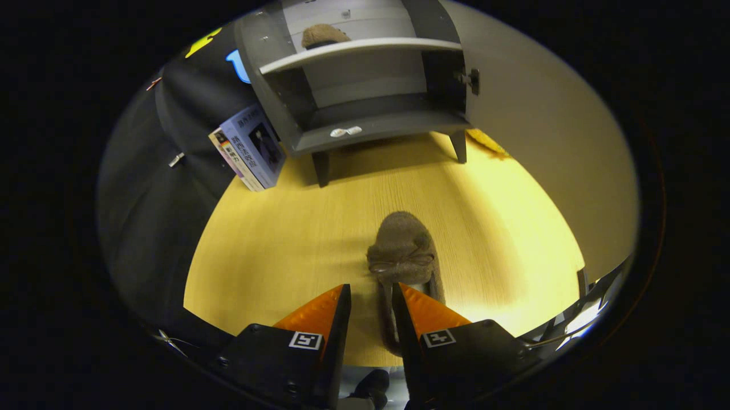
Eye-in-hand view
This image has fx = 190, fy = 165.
Work out how far the grey open shoe cabinet seen at (365, 97) is from the camera's viewpoint. Measure in inches. Roughly is fine. Digits only.
Answer: 19
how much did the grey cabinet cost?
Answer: i can't tell the cabinet's price from a photo.
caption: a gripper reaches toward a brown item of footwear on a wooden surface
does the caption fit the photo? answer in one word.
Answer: yes
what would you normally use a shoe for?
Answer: wearing on your foot
